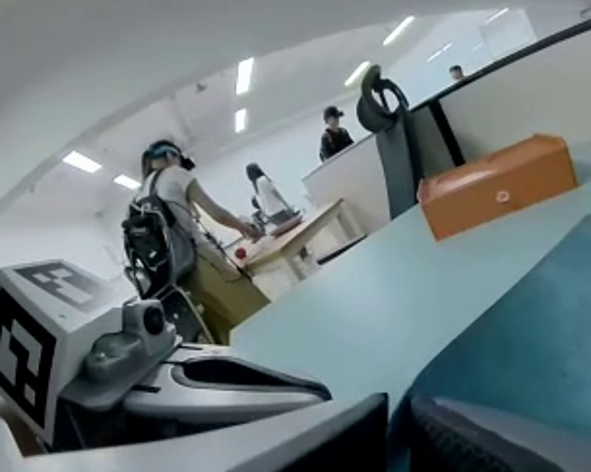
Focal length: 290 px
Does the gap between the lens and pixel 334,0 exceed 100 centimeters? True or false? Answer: True
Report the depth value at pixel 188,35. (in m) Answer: Depth: 2.147 meters.
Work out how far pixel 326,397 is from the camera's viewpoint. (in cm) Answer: Close to 14.4 centimeters.
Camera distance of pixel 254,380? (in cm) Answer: That's 17.8 centimeters.
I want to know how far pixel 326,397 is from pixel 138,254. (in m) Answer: It comes to 1.351 meters.
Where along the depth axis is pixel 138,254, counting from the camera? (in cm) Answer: Looks like 130.1 centimeters.
